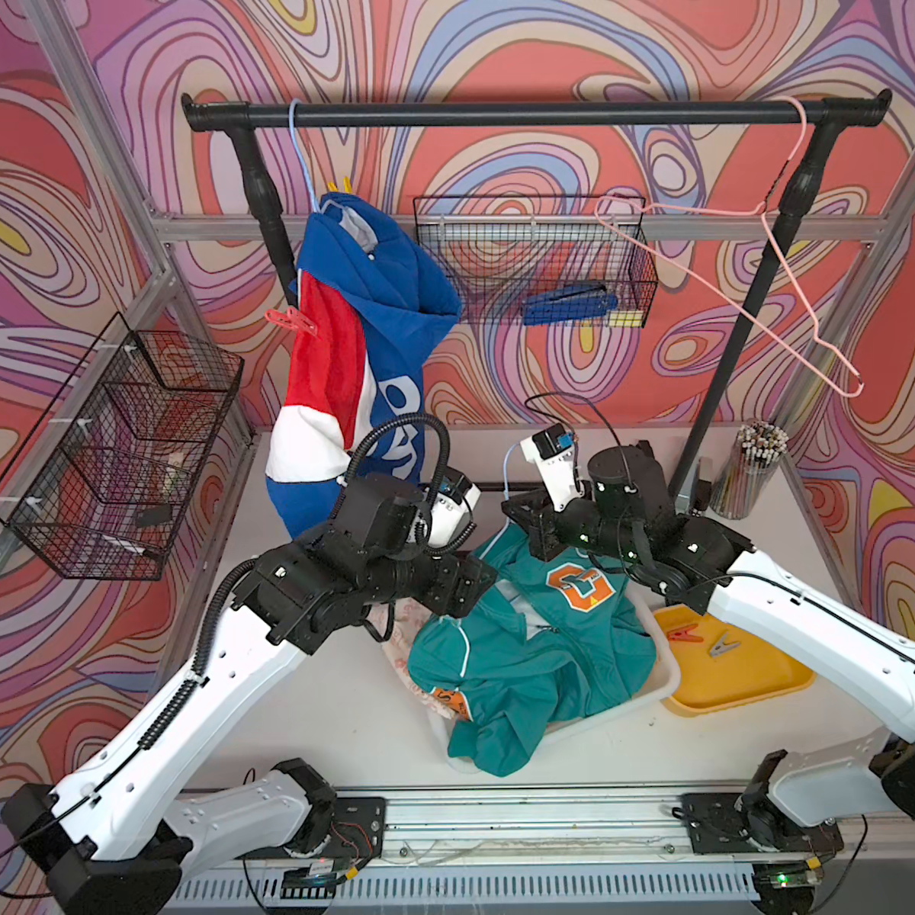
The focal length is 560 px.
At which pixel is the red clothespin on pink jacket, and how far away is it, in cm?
(682, 634), 91.6 cm
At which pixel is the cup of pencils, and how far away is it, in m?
(759, 447), 0.947 m
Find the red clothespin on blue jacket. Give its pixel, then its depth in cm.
(292, 320), 54.3 cm
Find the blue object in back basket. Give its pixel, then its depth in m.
(579, 300), 0.921 m
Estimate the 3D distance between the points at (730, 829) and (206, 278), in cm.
118.4
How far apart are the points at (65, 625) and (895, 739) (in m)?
0.939
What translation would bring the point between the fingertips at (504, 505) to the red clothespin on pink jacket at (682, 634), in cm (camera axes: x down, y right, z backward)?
21.9, 29.8, -19.6
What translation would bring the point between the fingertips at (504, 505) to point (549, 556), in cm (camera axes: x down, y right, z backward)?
5.4, 4.9, 8.0
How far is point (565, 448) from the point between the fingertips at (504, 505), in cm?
13.7
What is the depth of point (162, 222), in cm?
88.4
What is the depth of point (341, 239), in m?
0.591
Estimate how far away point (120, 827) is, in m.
0.375
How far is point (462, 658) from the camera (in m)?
0.687
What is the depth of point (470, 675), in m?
0.684
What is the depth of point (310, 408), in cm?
54.8
